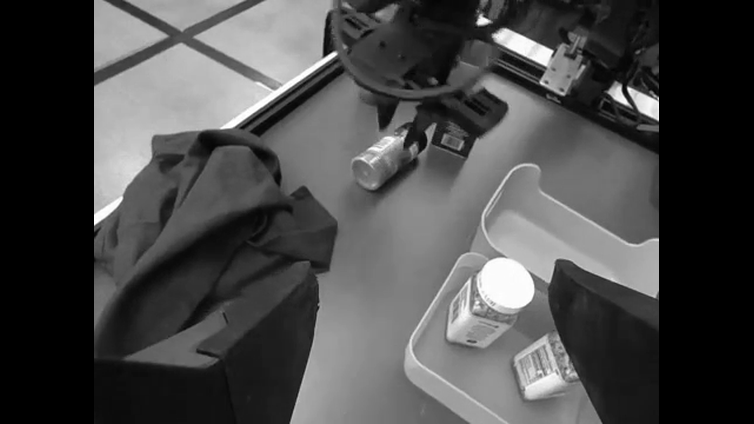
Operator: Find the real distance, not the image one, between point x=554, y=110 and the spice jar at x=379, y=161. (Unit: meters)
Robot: 0.402 metres
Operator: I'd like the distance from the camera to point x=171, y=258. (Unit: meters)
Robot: 0.332 metres
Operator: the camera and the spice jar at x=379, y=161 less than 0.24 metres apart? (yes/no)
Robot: no
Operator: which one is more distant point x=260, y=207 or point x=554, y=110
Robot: point x=554, y=110
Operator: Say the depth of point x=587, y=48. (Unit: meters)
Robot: 0.601 metres
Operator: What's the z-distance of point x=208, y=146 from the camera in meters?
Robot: 0.411 metres
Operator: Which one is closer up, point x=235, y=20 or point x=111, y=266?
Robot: point x=111, y=266
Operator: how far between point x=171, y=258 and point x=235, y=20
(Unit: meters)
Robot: 2.302 metres
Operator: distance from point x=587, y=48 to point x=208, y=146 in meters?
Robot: 0.589 metres
